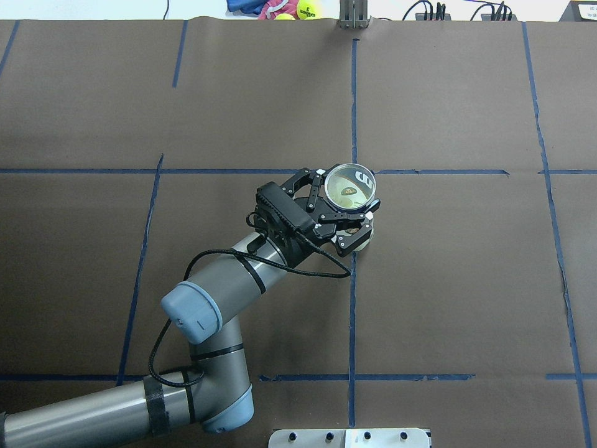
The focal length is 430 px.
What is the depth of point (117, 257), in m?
0.83
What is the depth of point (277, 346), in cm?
77.4
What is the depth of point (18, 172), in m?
0.89
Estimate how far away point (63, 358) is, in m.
0.76
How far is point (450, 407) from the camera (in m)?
0.74
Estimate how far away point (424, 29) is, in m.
1.03
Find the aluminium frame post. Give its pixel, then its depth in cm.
(353, 15), 99.4 cm
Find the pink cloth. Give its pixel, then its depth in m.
(291, 8), 1.148 m
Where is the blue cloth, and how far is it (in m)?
(255, 6), 1.167 m
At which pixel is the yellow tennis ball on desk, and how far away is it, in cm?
(306, 9), 112.3 cm
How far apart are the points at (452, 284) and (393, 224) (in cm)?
15.9
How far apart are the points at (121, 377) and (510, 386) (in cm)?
67.4
